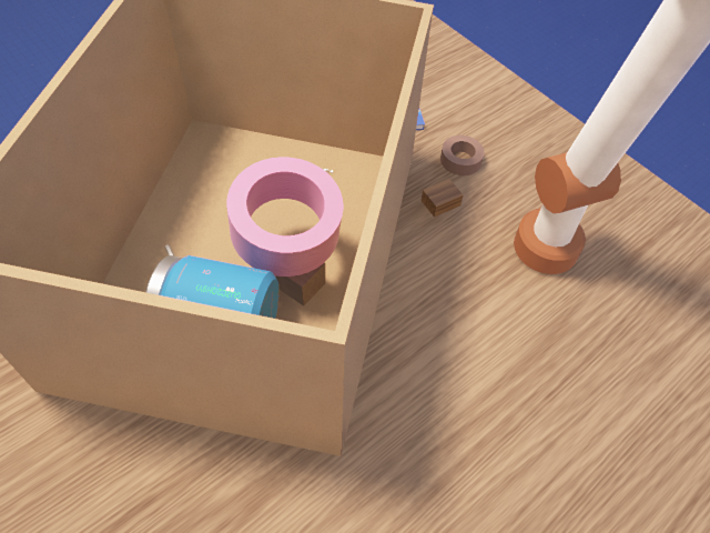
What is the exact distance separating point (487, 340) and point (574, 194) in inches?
6.96

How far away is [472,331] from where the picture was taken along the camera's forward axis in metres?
0.684

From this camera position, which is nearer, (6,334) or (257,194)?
(6,334)

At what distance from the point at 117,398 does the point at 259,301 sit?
6.17 inches

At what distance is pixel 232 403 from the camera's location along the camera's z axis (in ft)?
1.809

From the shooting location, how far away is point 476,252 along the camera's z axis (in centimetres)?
74.5

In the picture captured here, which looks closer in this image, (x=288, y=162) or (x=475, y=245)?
(x=288, y=162)

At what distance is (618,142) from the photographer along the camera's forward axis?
1.834 feet

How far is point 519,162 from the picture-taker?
2.730ft

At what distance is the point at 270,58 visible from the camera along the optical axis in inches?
29.20

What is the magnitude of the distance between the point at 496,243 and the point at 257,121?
340mm

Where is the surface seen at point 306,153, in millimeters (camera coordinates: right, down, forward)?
(-61, -144, 824)

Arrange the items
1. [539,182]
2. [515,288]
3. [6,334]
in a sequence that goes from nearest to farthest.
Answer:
[6,334] < [539,182] < [515,288]

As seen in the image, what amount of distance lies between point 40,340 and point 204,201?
11.43 inches

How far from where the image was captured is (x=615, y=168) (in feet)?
2.059

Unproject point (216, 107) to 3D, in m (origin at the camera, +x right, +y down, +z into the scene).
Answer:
(-0.174, -0.202, 0.823)

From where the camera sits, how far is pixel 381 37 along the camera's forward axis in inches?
26.95
